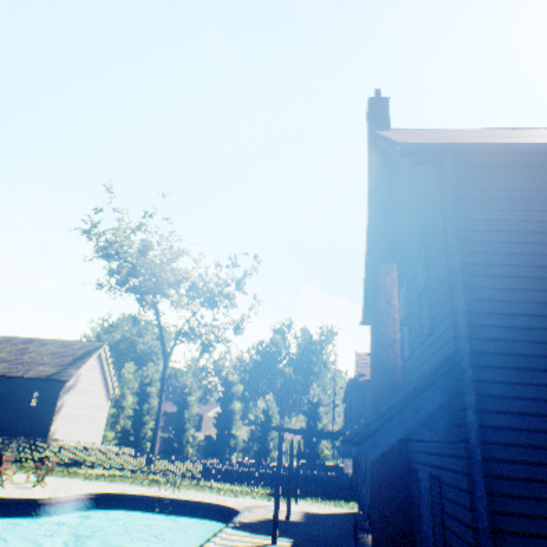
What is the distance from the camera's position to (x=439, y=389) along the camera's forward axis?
18.7ft

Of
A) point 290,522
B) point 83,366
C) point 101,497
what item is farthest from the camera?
point 83,366

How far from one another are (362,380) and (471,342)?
52.6 ft

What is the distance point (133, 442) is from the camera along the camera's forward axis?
59.4m

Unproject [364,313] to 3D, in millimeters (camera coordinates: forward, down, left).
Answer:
(16033, 1281, -3237)

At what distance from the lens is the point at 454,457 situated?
19.0ft

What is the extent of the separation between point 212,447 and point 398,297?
51008mm

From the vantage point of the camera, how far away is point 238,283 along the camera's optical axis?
153 ft

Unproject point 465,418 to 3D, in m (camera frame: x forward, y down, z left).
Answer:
(5.49, 1.65, -2.26)

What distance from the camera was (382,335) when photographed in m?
10.5

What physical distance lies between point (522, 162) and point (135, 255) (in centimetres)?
4291

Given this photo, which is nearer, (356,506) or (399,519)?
(399,519)

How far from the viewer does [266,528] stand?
17.0 metres

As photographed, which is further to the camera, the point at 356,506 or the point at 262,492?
the point at 262,492

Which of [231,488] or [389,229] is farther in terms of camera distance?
[231,488]

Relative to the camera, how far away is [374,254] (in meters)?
11.1

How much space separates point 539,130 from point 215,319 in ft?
122

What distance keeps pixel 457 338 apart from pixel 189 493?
71.0ft

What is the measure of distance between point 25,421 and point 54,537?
26137 mm

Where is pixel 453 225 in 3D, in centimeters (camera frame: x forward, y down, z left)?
(613, -72, -251)

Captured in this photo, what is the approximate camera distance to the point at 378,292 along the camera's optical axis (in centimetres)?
1078

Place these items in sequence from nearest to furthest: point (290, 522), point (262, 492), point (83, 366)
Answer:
1. point (290, 522)
2. point (262, 492)
3. point (83, 366)

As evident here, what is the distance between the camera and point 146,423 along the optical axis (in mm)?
59647
